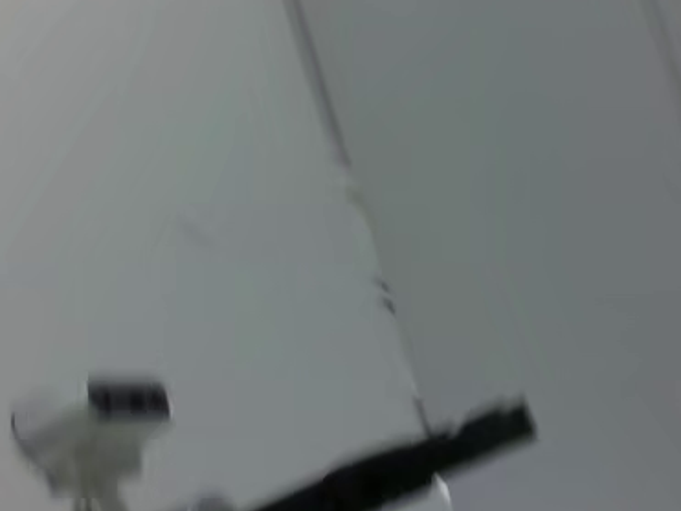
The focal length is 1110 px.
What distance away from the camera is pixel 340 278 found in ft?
3.42

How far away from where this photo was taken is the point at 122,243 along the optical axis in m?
0.96

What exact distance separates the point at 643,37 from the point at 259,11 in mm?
436

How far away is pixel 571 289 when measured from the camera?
33.29 inches

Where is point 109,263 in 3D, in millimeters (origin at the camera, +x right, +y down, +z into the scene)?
(-197, 7, 953)

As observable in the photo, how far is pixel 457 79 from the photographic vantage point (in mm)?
910

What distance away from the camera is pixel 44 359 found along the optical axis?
919 millimetres

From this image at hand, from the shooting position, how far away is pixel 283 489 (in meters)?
0.98

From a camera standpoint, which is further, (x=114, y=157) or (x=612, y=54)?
(x=114, y=157)

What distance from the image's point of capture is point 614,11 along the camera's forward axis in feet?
2.48

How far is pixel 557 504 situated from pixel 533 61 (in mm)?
359

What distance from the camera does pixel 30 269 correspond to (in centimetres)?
92.7

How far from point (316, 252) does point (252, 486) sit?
0.22 meters

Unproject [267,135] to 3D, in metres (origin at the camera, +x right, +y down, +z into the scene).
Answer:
(-0.069, -0.113, 1.038)

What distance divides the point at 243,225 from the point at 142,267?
0.334ft

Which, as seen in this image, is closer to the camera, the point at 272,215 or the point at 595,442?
the point at 595,442

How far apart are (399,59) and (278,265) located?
216mm

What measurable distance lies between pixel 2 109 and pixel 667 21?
544 millimetres

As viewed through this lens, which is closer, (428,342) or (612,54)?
(612,54)

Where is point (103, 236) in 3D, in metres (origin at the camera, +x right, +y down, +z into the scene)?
(-0.202, -0.017, 0.955)

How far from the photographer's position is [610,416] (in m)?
0.84
